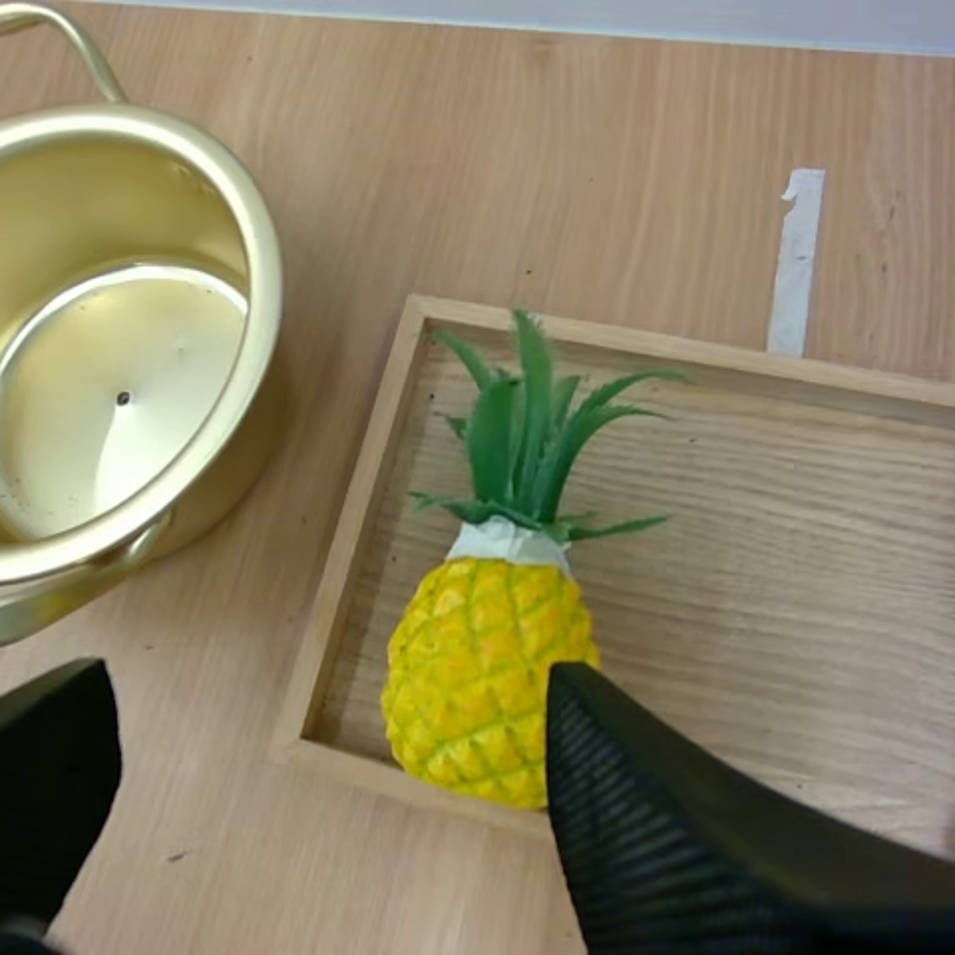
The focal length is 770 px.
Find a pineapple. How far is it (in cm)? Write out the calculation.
Position in the image: (498, 615)
Endpoints: (491, 800), (558, 378)
Size in the image = sqrt((558 - 491)**2 + (800 - 378)**2) = 427 px
Actual size ~ 11.1 cm
Distance = focal length * actual size / size in the image = 770 * 11.1 / 427 = 20.0 cm
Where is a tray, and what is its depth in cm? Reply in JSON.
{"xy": [830, 617], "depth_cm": 23.0}
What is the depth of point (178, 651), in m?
0.268
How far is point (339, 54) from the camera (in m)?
0.339
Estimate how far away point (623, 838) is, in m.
0.084
